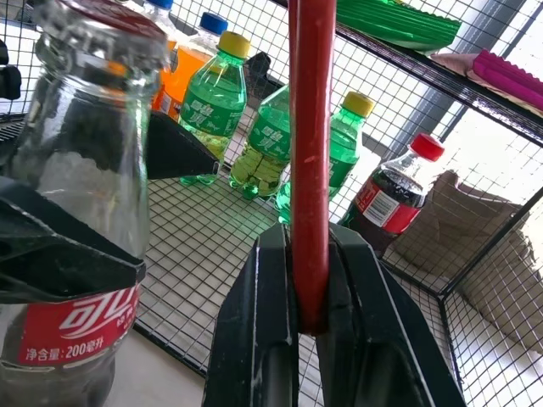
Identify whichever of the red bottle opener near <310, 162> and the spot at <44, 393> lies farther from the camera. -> The spot at <44, 393>
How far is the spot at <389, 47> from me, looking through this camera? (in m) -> Approx. 0.186 m
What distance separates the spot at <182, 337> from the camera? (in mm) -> Approx. 216 mm
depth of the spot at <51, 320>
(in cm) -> Approx. 10.6 cm
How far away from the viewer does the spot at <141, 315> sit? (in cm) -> Approx. 21.5 cm
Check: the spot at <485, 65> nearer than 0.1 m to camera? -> No
